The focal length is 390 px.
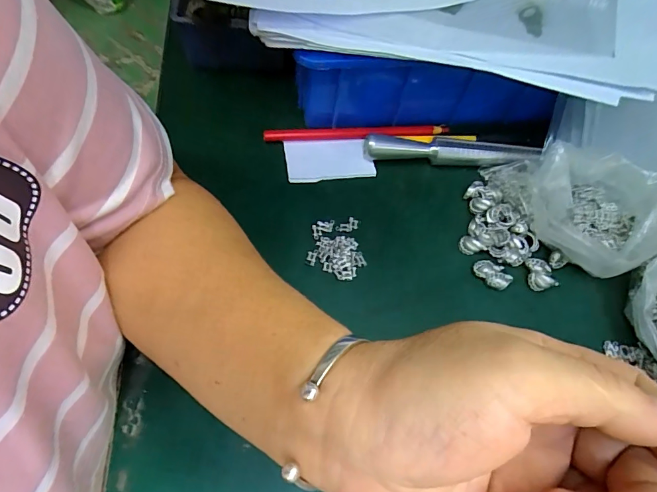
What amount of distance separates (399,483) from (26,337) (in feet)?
0.451

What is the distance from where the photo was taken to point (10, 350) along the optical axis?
0.455ft

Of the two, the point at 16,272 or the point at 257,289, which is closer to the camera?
the point at 16,272

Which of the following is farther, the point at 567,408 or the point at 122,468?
the point at 122,468

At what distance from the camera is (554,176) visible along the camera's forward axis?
0.931ft

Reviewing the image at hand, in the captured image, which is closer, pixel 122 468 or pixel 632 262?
pixel 122 468

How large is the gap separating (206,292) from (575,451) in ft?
0.501

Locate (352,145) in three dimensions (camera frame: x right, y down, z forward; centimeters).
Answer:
(2.1, -8.9, 34.6)

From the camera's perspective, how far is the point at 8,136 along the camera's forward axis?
0.132 metres

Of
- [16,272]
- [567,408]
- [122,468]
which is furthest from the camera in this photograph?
[122,468]

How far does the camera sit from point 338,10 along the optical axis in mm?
272

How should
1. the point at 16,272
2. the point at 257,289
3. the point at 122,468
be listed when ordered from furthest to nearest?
the point at 122,468 → the point at 257,289 → the point at 16,272

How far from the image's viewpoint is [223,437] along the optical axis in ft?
0.805

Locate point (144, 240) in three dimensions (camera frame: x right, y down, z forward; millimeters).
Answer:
(-91, -3, 195)

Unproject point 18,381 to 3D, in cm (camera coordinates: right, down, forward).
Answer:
(-11.3, 5.0, 14.4)

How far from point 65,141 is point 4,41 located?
0.121 feet

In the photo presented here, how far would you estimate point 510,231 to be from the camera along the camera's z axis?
313mm

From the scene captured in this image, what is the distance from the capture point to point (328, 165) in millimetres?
336

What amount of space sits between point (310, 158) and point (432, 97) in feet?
0.397

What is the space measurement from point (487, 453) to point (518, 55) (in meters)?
0.262

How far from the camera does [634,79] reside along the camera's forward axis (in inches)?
10.30

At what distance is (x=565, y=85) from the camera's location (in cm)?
26.8

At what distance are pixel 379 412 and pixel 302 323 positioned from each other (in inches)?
1.90
